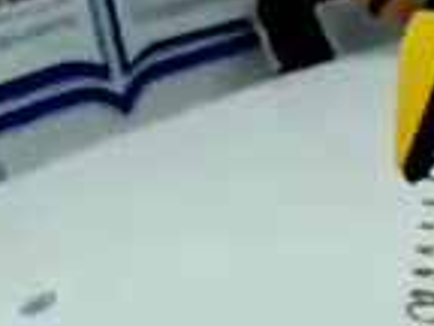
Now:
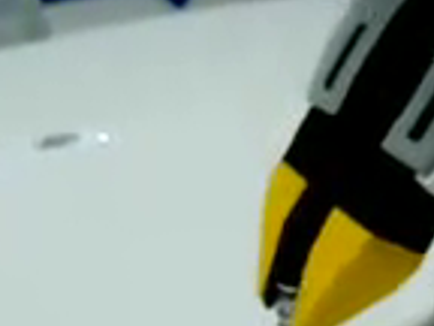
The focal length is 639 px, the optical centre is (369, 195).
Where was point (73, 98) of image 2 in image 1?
[48, 243]
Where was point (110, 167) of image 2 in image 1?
[98, 323]
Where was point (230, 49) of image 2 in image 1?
[187, 166]
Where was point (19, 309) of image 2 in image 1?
out of view
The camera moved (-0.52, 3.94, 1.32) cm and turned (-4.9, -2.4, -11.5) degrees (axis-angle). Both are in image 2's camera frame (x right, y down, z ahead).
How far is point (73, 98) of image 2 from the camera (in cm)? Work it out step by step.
Match in image 1: (48, 243)
Lens distortion: too large to triangulate
Depth by eye ≈ 63.9 cm
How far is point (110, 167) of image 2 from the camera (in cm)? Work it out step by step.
Match in image 1: (98, 323)
Lens distortion: too large to triangulate
Depth by eye ≈ 46.1 cm
